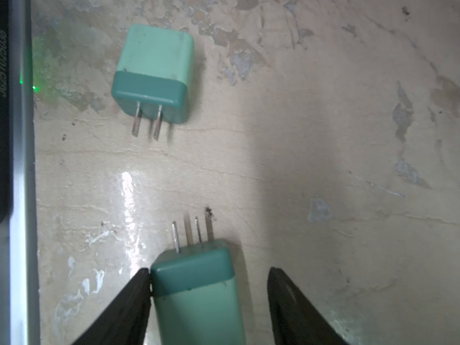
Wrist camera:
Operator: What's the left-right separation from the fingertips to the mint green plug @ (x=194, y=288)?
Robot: 0.9 cm to the left
